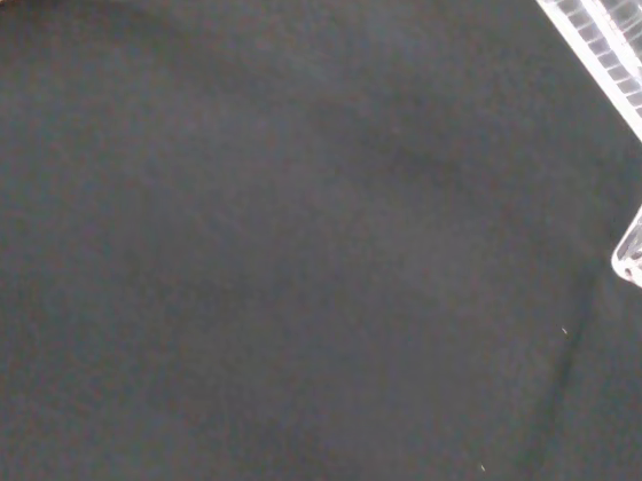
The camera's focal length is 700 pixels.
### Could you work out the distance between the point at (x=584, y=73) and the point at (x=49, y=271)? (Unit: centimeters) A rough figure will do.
22 centimeters.

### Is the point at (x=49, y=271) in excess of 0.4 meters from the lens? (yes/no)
No.

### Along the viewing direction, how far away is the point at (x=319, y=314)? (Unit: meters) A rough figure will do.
0.23 meters.

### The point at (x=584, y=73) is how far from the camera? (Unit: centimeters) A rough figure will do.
30 centimeters.

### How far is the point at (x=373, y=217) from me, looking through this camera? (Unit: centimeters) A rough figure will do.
25 centimeters.

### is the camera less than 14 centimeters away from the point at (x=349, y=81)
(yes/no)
No.

